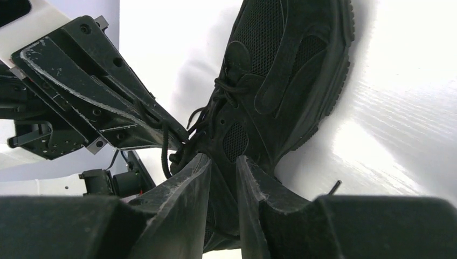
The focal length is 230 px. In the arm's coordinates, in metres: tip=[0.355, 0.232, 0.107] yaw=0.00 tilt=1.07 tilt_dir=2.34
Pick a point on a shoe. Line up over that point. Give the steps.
Shoe: at (279, 81)
Going straight down, the gripper lands at: (265, 147)
Error right in the picture ≈ 0.011 m
Error up in the picture ≈ 0.048 m
Picture right, in the arm's axes = (cos(yaw), sin(yaw)) = (cos(0.00), sin(0.00)) = (1.000, 0.000)
Picture up, in the arm's axes = (-sin(yaw), cos(yaw)) = (0.000, 1.000)
Move = error right × picture right + error up × picture up = 0.011 × (1.000, 0.000) + 0.048 × (0.000, 1.000) = (0.011, 0.048) m
New position = tip + move = (0.355, 0.232) + (0.011, 0.048) = (0.366, 0.280) m
Distance to move = √(0.011² + 0.048²) = 0.049 m
Lined up before the move (within 0.02 m)? 0.049 ≥ 0.02, so no
